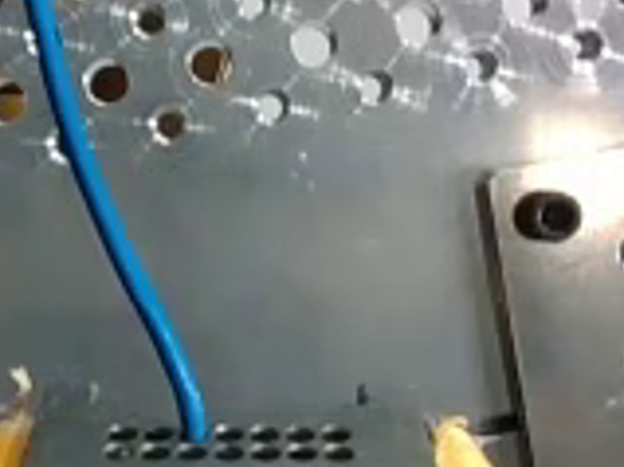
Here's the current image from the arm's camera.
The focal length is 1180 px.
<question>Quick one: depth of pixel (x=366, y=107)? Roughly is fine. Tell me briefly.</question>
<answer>Depth: 23 cm.</answer>
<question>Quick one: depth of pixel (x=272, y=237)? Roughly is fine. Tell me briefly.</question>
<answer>Depth: 23 cm.</answer>
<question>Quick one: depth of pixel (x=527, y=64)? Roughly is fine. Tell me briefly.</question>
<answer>Depth: 23 cm.</answer>
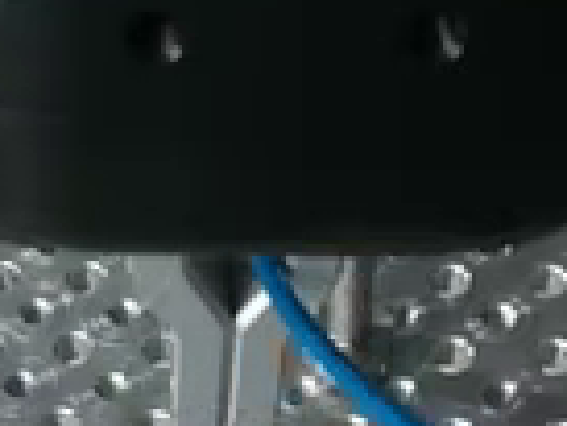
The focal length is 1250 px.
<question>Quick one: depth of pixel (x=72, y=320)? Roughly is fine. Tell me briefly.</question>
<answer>Depth: 28 cm.</answer>
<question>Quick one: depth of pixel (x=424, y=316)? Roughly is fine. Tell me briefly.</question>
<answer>Depth: 27 cm.</answer>
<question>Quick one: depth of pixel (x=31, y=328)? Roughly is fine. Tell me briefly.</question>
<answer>Depth: 27 cm.</answer>
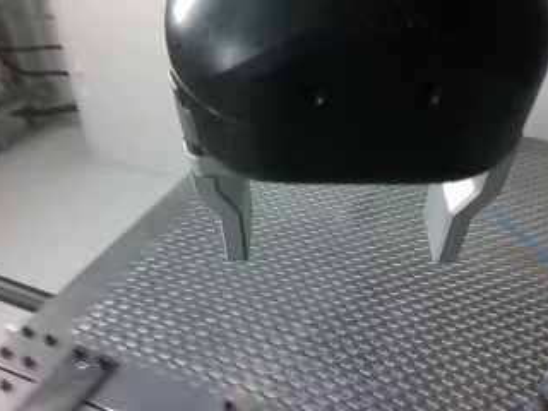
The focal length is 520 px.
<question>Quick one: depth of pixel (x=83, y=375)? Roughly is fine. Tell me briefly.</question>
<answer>Depth: 52 cm.</answer>
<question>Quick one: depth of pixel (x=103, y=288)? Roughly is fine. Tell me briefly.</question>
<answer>Depth: 62 cm.</answer>
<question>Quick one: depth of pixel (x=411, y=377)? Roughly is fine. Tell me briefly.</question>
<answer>Depth: 51 cm.</answer>
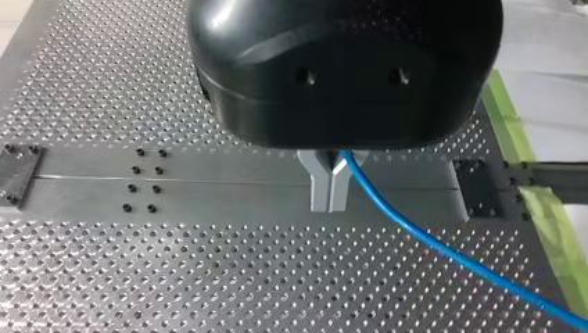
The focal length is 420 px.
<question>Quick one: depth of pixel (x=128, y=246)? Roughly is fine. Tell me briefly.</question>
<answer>Depth: 51 cm.</answer>
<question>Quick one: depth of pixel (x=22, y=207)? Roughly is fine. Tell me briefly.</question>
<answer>Depth: 53 cm.</answer>
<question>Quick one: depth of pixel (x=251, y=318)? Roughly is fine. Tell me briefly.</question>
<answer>Depth: 47 cm.</answer>
